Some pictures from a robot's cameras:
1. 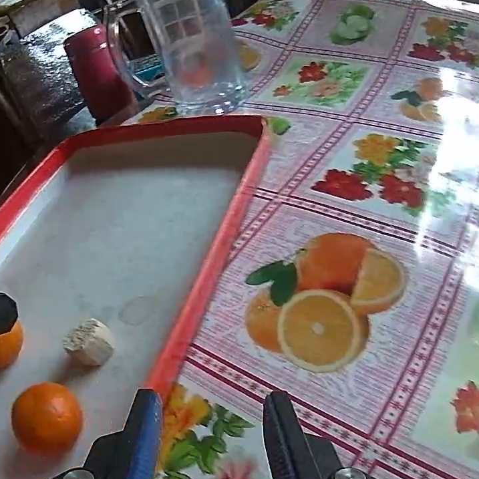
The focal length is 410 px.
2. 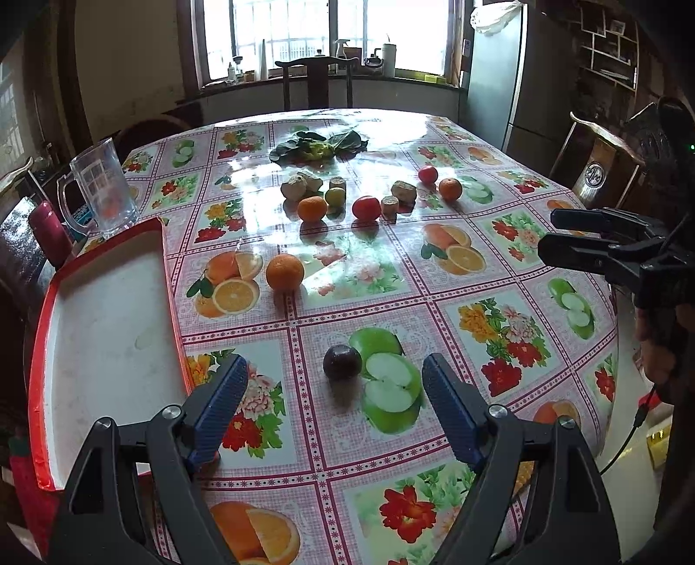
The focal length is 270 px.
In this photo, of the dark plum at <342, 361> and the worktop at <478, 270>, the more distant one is the worktop.
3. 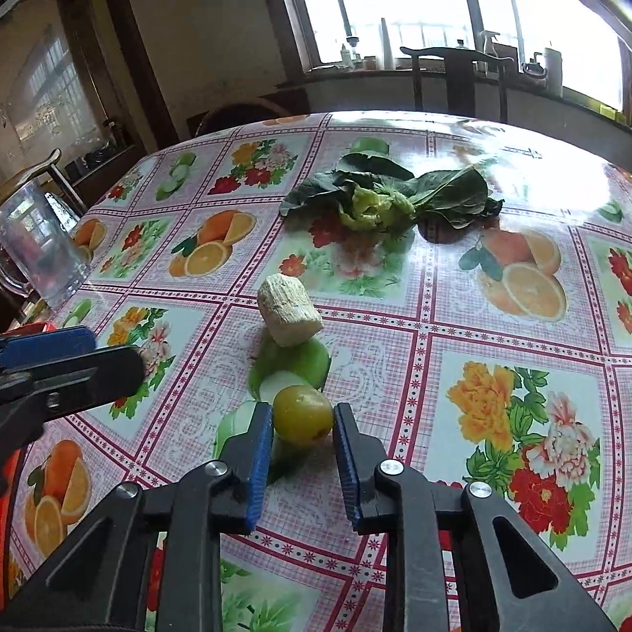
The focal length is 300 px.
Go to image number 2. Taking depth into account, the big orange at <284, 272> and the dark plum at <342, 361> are 0.093 metres apart.
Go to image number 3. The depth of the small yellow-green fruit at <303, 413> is 0.115 metres.
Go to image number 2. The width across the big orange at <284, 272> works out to 0.035 metres.
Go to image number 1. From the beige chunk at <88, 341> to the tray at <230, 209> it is 0.104 metres.
